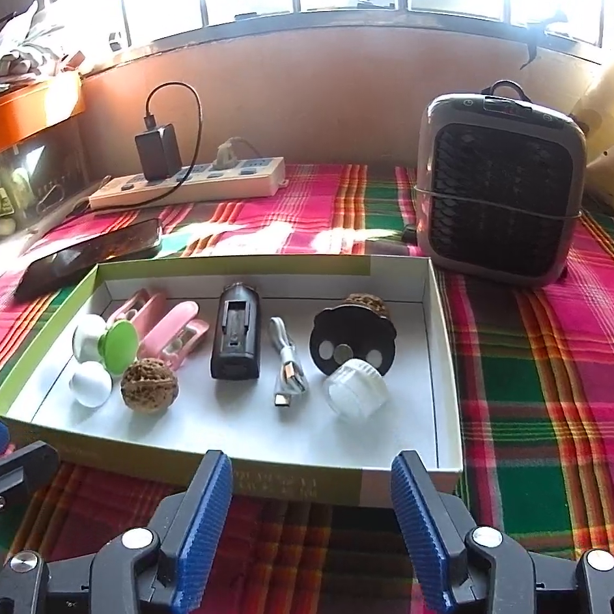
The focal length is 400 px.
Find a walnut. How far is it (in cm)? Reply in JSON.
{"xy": [149, 388], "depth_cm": 19.2}
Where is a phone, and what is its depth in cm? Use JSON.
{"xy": [139, 241], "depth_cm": 34.4}
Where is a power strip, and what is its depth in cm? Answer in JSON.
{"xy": [258, 176], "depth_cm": 40.4}
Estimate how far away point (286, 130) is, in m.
0.500
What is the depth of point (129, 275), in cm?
27.2
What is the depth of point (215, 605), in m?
0.137
